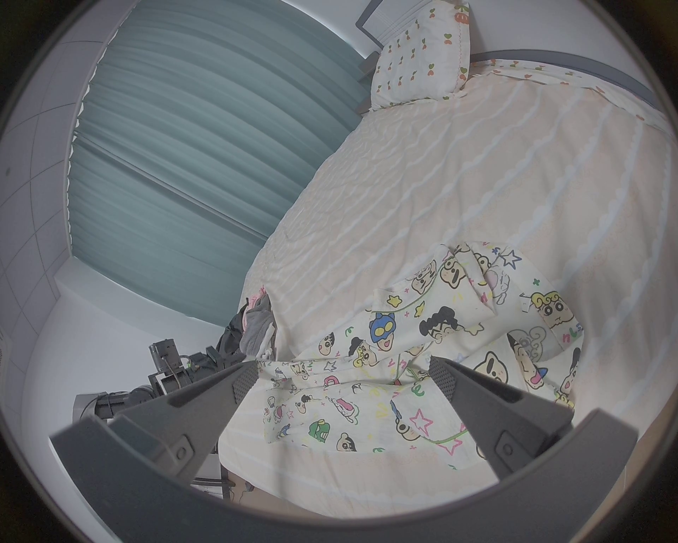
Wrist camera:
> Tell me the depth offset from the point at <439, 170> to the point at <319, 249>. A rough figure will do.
The point at <319, 249> sits deeper in the scene than the point at <439, 170>, by 0.26 metres.
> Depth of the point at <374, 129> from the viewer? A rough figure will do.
In camera coordinates, the point at <374, 129> has a depth of 0.66 metres.
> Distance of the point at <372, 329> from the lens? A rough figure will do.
The picture puts the point at <372, 329> at a depth of 0.25 metres.
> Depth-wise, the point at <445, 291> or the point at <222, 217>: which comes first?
Depth-wise, of the point at <445, 291> and the point at <222, 217>, the nearer is the point at <445, 291>.
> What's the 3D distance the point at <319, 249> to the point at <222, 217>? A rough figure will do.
As the crow flies, the point at <319, 249> to the point at <222, 217> is 1.34 metres.
